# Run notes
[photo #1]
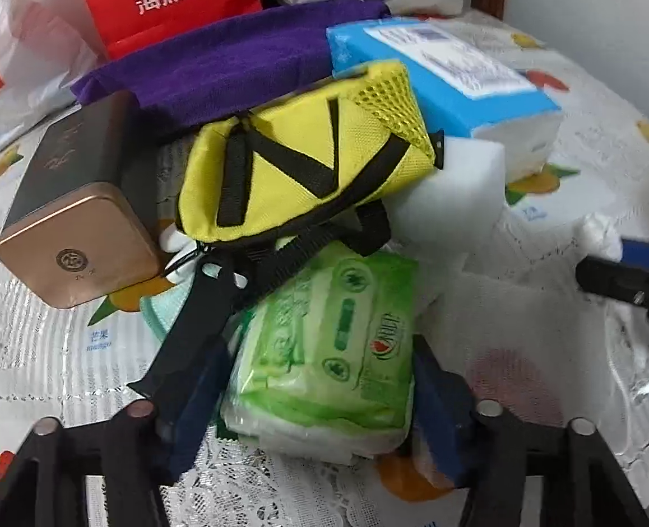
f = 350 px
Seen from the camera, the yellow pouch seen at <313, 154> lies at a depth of 12.3 cm.
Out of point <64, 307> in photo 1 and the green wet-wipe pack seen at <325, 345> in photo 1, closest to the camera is the green wet-wipe pack seen at <325, 345> in photo 1.
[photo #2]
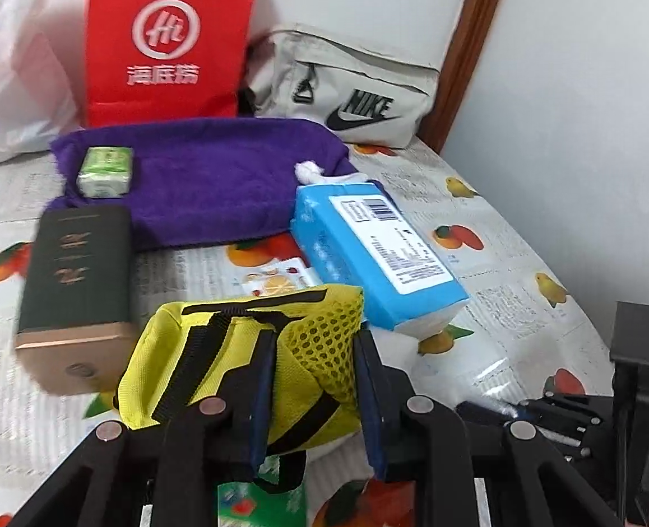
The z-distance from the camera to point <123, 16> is 29.3 cm.
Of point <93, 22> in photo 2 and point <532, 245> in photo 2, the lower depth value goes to point <93, 22> in photo 2.
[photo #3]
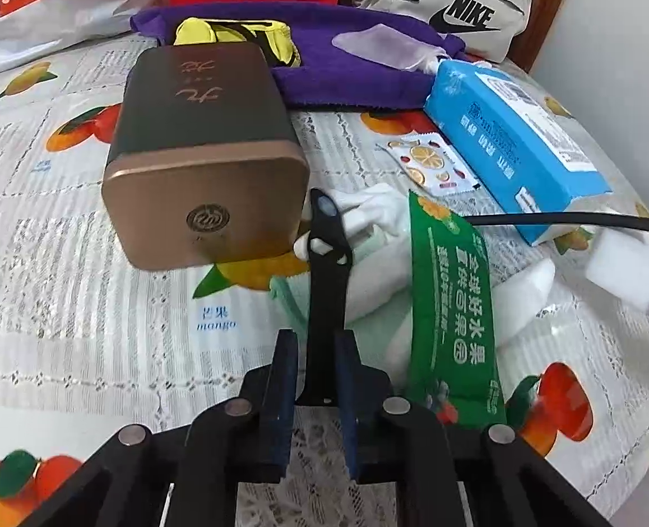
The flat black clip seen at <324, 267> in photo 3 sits 13.2 cm from the camera.
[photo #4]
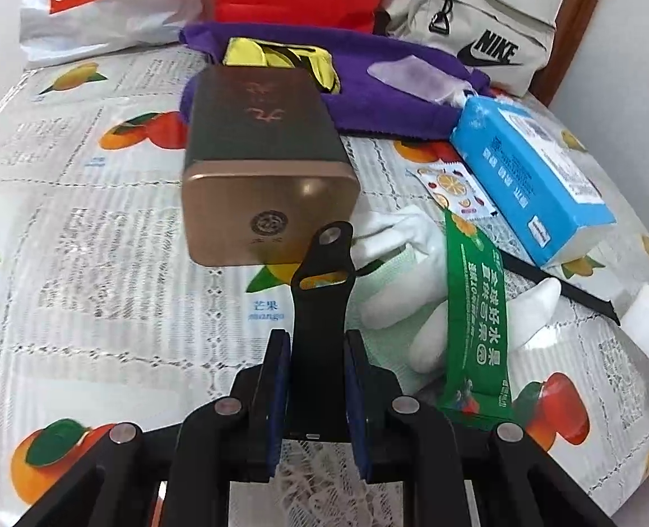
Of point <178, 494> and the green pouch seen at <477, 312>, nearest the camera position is point <178, 494>.
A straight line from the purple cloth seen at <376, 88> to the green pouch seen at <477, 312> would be 28.5 cm long.
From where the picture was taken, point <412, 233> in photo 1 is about 13.1 cm away.
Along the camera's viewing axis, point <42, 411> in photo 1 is 12.4 cm out.
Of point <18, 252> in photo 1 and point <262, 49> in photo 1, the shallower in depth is point <18, 252> in photo 1.
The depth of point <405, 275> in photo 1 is 12.5 cm.
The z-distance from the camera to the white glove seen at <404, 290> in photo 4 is 16.9 cm.
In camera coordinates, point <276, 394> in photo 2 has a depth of 10.0 cm.
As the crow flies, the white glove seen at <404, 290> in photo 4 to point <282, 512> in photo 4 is 11.8 cm.
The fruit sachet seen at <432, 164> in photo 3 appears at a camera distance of 23.4 cm.
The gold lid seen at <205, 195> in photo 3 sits 12.3 cm from the camera.
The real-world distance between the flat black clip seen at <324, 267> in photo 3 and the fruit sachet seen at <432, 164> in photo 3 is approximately 14.8 cm.
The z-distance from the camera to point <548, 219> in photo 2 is 58.2 cm.
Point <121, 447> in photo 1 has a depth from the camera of 5.8 cm.
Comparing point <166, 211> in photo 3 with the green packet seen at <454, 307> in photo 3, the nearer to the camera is point <166, 211> in photo 3.
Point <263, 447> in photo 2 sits 7.5 cm from the camera.
